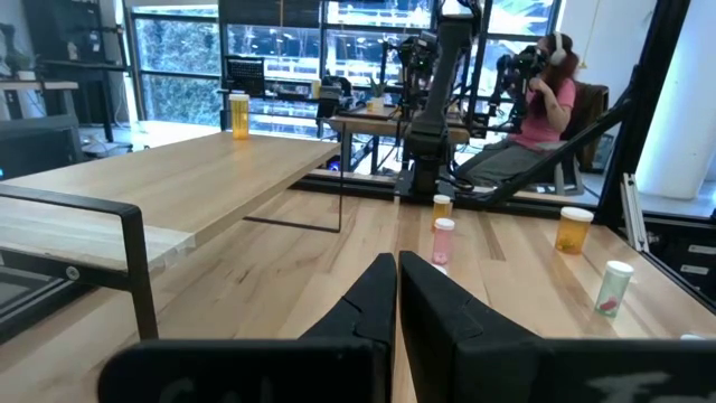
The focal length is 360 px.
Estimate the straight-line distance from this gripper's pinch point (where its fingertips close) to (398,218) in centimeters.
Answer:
56.2

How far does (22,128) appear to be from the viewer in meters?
2.67

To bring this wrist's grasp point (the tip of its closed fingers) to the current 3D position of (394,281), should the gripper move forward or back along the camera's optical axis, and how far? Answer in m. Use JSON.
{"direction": "back", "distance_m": 0.026}

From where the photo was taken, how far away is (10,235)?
0.20 m

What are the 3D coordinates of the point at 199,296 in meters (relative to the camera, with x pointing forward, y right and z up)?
(0.405, -0.182, -0.102)

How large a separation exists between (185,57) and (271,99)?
1.08 metres

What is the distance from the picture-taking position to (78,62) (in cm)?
350.2

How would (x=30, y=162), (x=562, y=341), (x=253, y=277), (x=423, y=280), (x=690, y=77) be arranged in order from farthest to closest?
(x=690, y=77) > (x=30, y=162) > (x=253, y=277) > (x=423, y=280) > (x=562, y=341)

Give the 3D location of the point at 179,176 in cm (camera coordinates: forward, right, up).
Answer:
(33.7, -17.0, 2.7)

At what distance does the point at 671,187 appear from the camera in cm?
339.4

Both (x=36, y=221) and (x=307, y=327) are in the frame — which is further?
(x=307, y=327)

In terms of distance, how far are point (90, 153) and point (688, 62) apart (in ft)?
17.81

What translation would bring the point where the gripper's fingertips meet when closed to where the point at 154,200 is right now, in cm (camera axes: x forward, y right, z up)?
(16.1, -16.6, 2.2)

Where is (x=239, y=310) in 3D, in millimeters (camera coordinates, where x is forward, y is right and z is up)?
(386, -130, -113)

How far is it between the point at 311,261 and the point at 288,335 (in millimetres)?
151

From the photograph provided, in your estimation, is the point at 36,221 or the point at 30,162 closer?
the point at 36,221

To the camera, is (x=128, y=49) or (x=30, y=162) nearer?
(x=30, y=162)

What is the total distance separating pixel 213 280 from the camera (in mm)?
436

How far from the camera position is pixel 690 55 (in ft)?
10.11

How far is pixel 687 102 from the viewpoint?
316.4 centimetres

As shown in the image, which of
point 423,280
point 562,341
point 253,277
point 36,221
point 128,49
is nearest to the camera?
point 562,341

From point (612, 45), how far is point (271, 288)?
14.342ft

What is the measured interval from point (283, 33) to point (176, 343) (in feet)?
14.62

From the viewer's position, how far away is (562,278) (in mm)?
500

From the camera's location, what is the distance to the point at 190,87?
421.9 centimetres

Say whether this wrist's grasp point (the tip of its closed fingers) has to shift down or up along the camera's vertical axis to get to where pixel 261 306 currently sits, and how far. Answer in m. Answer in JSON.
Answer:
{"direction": "down", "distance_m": 0.092}

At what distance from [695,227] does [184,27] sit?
4.73m
